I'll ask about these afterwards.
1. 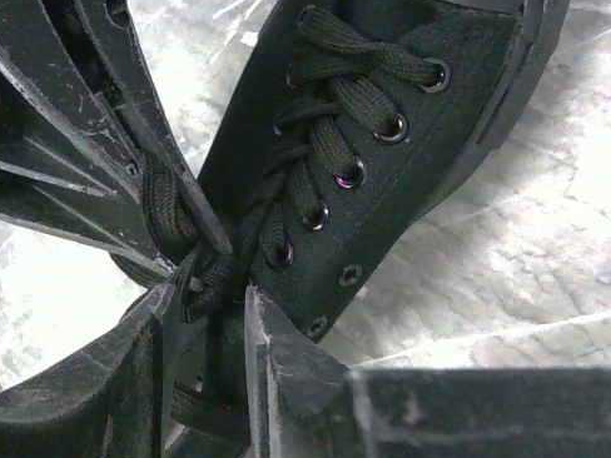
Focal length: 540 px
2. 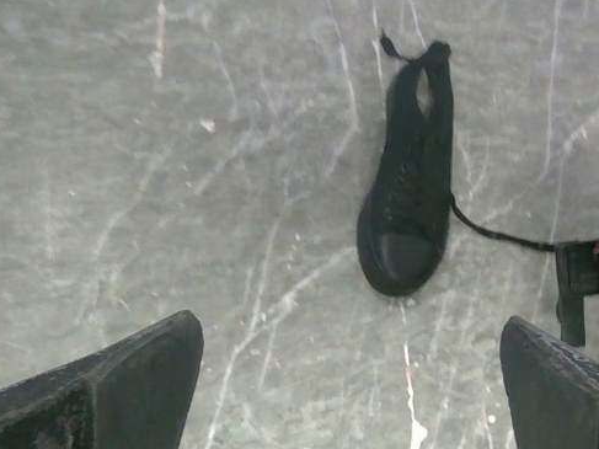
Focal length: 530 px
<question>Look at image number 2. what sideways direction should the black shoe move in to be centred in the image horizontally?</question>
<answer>left</answer>
